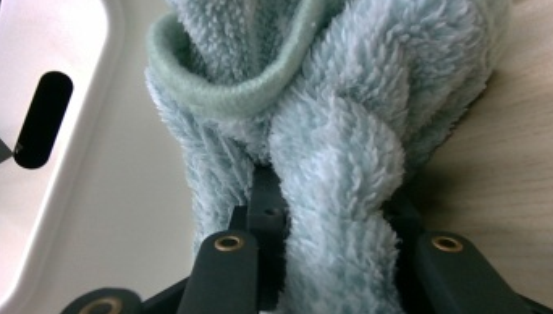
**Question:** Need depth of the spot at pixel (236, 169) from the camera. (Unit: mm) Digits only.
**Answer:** 94

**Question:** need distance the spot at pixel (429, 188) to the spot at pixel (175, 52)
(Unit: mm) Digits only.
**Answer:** 82

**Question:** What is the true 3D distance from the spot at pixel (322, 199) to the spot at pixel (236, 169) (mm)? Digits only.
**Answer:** 32

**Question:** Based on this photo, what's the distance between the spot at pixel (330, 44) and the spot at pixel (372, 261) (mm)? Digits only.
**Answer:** 45

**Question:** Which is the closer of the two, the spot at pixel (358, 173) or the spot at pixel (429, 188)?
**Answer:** spot at pixel (358, 173)

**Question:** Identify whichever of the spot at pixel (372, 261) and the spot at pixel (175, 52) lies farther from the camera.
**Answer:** spot at pixel (175, 52)

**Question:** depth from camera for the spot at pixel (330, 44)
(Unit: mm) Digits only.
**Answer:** 75

